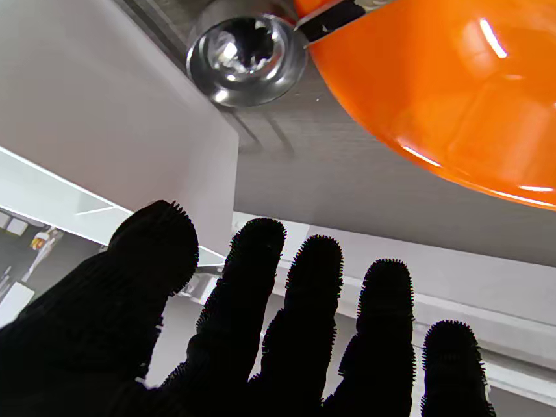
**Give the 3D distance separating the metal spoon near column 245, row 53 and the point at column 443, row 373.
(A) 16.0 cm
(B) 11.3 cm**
B

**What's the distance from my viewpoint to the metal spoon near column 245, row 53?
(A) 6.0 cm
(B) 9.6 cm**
B

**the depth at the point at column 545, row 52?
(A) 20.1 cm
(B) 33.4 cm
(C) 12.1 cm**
C

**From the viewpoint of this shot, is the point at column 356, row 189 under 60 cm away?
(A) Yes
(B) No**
A

